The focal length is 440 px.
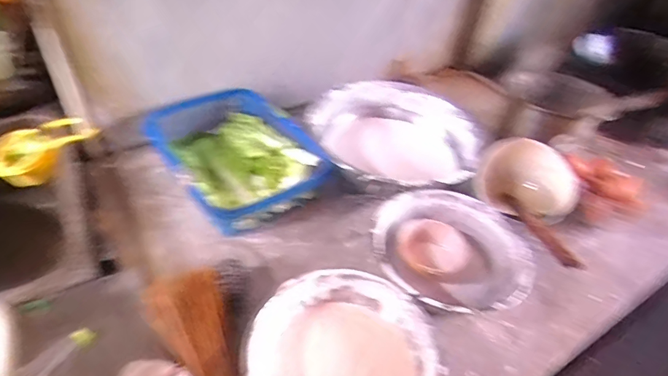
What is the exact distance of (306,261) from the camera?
76.1cm

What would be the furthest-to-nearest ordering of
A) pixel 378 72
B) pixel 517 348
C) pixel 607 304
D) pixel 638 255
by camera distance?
pixel 378 72 > pixel 638 255 > pixel 607 304 > pixel 517 348

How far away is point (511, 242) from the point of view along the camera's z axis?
0.75 m

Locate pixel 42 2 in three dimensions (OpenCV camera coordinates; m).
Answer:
(-0.472, -0.300, 0.706)

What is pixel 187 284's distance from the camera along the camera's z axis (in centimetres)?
62.6

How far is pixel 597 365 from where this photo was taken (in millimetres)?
1464

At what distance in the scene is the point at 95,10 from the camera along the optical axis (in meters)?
0.75

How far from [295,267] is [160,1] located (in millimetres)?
522

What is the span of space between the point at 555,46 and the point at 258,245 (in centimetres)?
135.5

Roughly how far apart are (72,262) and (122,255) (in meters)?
0.09

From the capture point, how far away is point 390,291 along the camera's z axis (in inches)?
25.20

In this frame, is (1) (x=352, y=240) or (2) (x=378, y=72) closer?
(1) (x=352, y=240)

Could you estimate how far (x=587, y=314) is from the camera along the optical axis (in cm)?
74.0

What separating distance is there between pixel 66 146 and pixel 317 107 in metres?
0.50

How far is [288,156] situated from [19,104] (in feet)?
1.97

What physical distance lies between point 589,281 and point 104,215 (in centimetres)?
88.1

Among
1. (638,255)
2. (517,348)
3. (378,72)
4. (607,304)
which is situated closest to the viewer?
(517,348)

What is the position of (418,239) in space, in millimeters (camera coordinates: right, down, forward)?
(146, 90, 754)

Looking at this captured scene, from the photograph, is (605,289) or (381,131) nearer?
(605,289)

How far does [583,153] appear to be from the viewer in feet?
3.16

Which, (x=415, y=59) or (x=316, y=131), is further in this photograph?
(x=415, y=59)

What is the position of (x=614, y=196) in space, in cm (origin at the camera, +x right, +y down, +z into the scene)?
(54.9, 1.6, 85.3)

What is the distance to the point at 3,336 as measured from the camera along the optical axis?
1.807 ft
